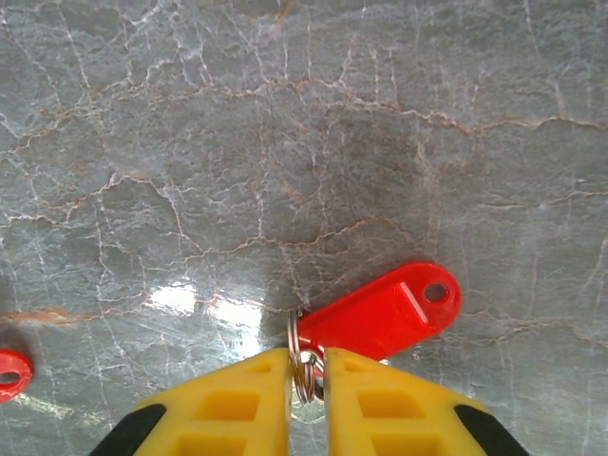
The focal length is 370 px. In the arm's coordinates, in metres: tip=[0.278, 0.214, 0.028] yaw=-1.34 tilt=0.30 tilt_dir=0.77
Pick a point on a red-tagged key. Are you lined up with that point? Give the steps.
Red-tagged key: at (385, 309)
Spot straight below the gripper: (315, 342)
Gap right in the picture ≈ 0.019 m
Gap up in the picture ≈ 0.011 m
Picture right, in the arm's axes = (cos(yaw), sin(yaw)) = (cos(-1.34), sin(-1.34)) = (0.229, -0.973)
Picture up, in the arm's axes = (-sin(yaw), cos(yaw)) = (0.973, 0.229)
Move = gap right · picture right + gap up · picture up = 0.019 · (0.229, -0.973) + 0.011 · (0.973, 0.229) = (0.015, -0.016) m
Goal = tip + move = (0.278, 0.214) + (0.015, -0.016) = (0.293, 0.198) m
Distance to move = √(0.015² + (-0.016)²) = 0.022 m
Lined up (within 0.02 m)? 0.022 ≥ 0.02, so no
